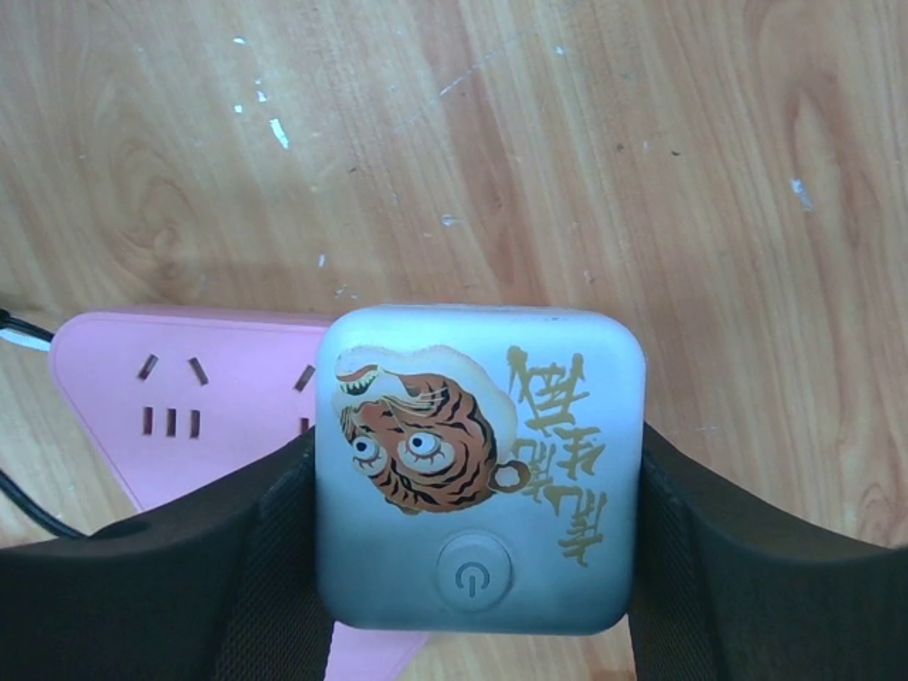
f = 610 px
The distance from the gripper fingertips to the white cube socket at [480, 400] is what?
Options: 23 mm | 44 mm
44 mm
